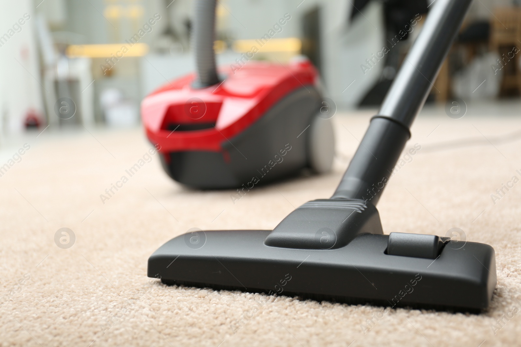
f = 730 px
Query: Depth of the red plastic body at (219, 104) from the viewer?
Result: 45.3 in
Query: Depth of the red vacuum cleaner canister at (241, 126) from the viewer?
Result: 44.7 in
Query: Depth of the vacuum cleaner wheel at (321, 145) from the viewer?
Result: 51.3 in
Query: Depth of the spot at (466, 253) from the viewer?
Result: 27.2 in
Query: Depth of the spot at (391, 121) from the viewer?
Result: 32.4 in
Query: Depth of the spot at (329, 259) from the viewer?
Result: 27.8 in
